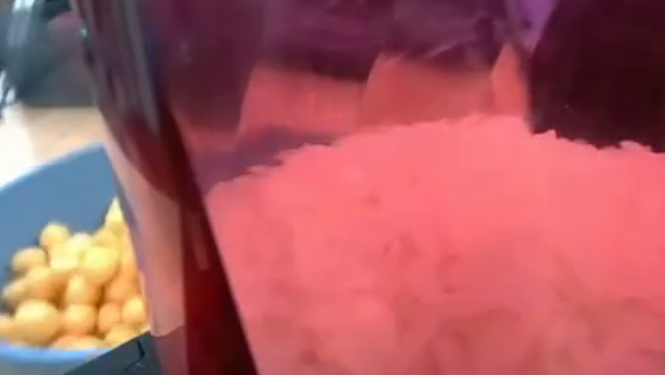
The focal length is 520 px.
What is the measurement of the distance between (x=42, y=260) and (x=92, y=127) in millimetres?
321

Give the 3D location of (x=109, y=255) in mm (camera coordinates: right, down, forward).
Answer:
(-78, 24, 193)

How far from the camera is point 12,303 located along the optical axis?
18.7 cm

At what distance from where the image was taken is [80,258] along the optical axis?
0.20 m

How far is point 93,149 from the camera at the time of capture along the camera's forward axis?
239mm

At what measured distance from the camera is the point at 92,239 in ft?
0.68

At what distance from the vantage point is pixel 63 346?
0.544 ft

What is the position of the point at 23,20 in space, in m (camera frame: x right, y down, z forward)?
(-0.311, -0.169, 0.567)

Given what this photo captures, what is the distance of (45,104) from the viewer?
0.53m

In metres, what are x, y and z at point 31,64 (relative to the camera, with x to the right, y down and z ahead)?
(-0.277, -0.113, 0.516)

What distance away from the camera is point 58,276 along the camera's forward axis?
0.19 m

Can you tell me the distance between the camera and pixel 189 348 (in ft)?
0.19

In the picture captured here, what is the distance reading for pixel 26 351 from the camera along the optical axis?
0.13m
